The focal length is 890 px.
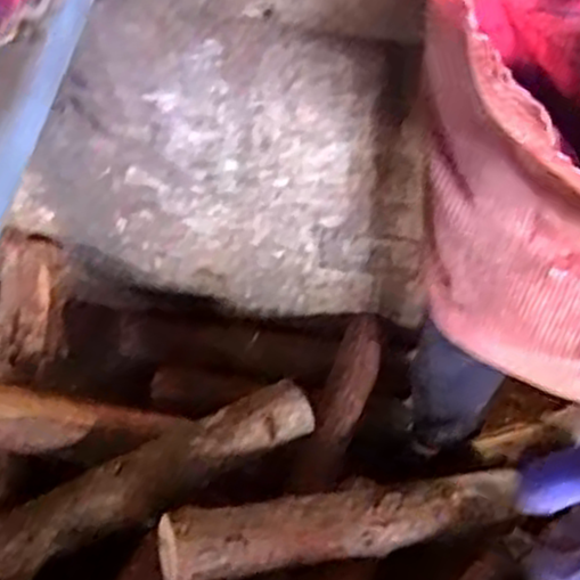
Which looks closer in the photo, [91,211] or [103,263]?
[91,211]

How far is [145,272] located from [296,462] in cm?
37.6

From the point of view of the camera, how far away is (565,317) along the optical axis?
0.746m

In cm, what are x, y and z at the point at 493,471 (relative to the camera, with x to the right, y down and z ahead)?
(28.6, 25.4, 121.6)

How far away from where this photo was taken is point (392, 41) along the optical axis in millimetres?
816

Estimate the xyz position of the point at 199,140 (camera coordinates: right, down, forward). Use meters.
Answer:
(-0.101, -0.169, 1.035)

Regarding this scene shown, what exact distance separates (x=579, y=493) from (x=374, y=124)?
550 millimetres

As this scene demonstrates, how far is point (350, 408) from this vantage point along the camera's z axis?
125.9 cm

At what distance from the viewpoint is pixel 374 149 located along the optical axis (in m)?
0.972

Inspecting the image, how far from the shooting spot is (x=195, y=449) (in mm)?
1174

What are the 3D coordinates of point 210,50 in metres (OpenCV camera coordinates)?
(-0.077, -0.234, 0.896)

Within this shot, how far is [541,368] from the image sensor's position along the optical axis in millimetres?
901

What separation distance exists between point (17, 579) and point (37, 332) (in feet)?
1.156

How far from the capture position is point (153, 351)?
140.5 centimetres

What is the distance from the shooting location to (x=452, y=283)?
810mm

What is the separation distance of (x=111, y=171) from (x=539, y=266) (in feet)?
1.984

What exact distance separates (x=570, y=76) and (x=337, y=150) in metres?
0.697

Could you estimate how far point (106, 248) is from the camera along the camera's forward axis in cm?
132.3

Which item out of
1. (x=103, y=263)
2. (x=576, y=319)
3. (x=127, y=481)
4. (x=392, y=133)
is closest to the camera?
(x=576, y=319)

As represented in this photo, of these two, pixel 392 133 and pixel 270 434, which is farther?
pixel 270 434

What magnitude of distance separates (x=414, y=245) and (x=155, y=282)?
1.447 ft

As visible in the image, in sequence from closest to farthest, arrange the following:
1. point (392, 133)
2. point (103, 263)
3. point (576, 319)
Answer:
point (576, 319) < point (392, 133) < point (103, 263)

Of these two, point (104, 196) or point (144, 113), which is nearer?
point (144, 113)
